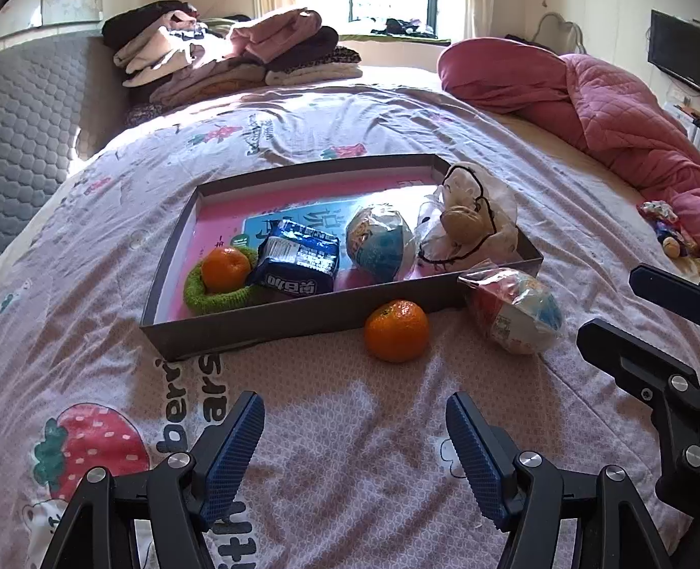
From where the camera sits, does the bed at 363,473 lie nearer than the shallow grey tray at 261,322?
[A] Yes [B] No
A
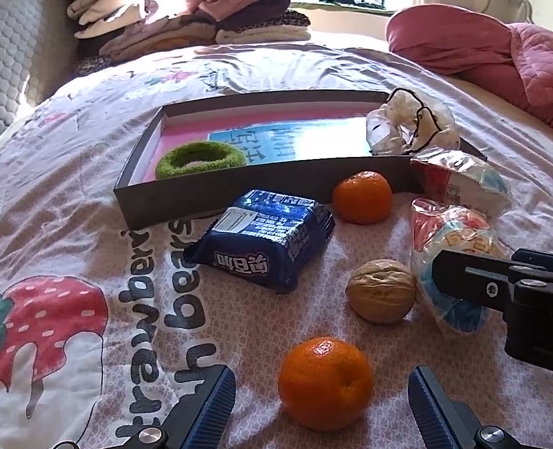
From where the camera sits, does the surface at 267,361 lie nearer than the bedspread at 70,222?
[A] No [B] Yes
B
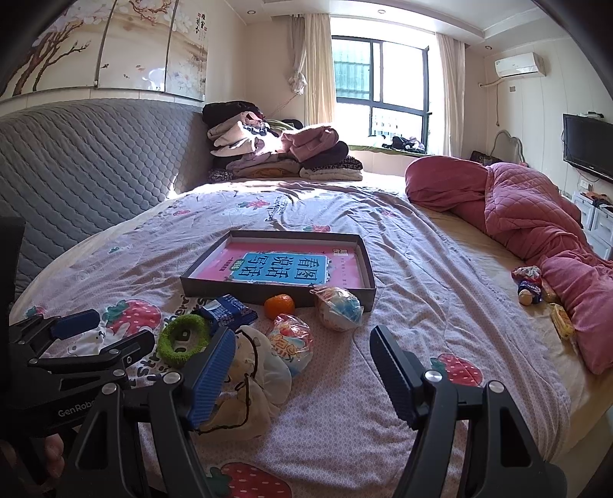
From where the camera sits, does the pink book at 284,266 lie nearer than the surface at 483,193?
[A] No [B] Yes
B
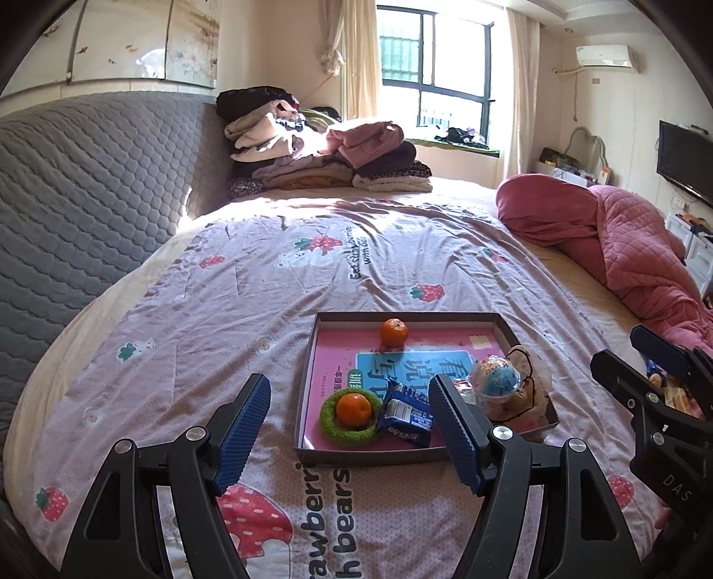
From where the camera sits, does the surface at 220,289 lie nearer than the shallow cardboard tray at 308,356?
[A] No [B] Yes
A
